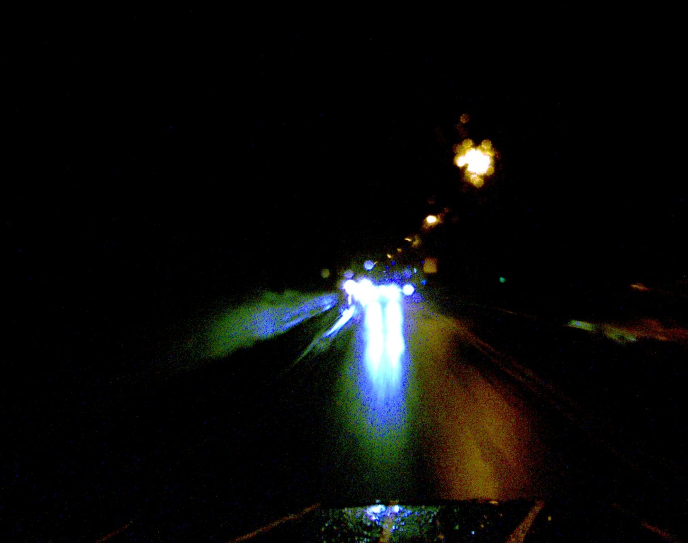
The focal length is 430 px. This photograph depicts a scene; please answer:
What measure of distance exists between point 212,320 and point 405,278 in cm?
5114

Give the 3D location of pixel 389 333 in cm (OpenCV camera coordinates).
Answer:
(138, 191, 1303)

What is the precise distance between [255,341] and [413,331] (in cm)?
580

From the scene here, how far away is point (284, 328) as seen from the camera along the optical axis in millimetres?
12368

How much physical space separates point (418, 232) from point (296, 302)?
14936 mm

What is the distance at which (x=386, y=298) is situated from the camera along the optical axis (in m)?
32.6

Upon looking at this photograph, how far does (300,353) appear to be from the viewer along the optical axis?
30.9ft

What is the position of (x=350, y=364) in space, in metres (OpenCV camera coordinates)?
(0.14, 1.86, 8.66)

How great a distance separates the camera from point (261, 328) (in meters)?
10.3

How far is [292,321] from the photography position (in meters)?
13.6

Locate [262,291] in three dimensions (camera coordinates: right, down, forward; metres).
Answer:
(-2.01, 0.50, 10.95)

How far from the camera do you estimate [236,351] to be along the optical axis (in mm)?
8628

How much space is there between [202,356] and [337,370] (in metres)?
2.38

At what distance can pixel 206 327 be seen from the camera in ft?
24.8

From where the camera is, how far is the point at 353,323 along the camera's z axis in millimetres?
17049

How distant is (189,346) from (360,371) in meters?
2.94

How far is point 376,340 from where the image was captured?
38.8 feet

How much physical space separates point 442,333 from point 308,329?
14.0ft
